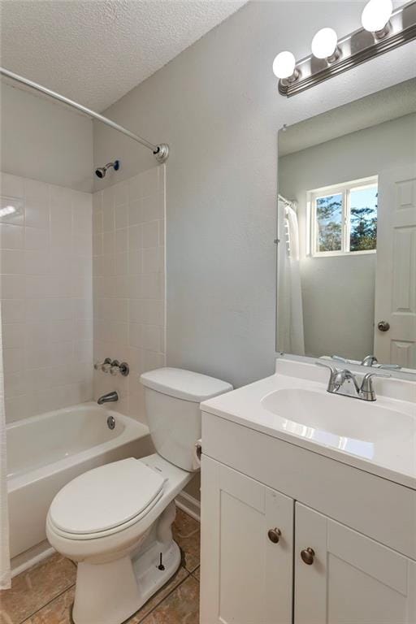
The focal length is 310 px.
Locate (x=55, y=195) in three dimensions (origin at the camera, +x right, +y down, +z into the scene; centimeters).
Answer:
(-104, -80, 210)

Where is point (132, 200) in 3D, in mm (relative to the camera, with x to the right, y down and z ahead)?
(-479, -712, 1958)

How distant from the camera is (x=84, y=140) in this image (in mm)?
2240

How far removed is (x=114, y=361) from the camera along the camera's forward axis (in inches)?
82.3

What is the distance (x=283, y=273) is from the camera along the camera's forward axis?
1.26 metres

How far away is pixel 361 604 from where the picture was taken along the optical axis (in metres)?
0.66

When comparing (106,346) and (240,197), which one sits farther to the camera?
(106,346)

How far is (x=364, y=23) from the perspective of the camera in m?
0.94

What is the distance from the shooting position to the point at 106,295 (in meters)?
2.19

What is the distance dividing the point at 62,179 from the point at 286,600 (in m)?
2.46

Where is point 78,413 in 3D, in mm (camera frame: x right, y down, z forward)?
(-900, 703, 2135)

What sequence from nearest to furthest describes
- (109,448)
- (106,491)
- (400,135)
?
(400,135)
(106,491)
(109,448)

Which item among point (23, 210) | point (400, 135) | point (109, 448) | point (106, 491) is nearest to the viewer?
point (400, 135)

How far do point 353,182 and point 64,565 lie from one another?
1987 mm

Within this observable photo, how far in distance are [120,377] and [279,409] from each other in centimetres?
133

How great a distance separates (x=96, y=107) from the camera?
2109 millimetres

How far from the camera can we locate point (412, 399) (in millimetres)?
953

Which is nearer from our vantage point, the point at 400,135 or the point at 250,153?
the point at 400,135

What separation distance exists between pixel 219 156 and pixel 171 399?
1146mm

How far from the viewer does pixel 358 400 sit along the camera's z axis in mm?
974

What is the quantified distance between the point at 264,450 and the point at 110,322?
1.62 meters

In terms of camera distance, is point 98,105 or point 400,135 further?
point 98,105

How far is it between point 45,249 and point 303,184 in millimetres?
1707
